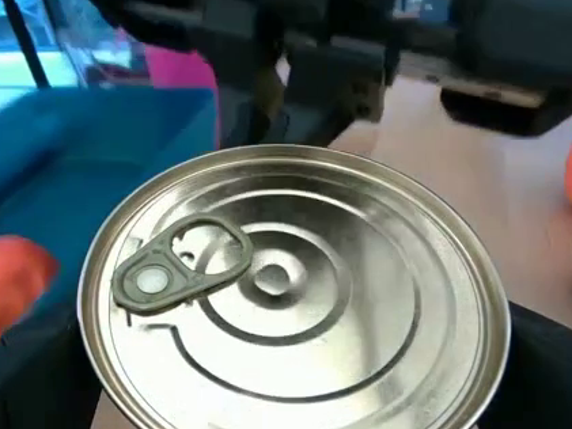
1. what sideways move puts the gripper in line with the tin can @ (294, 303), in cm?
Right 0.3 cm
2. what depth is the tin can @ (294, 303) at
[A] 33.5 cm
[B] 8.1 cm
[C] 16.5 cm
[D] 68.3 cm
B
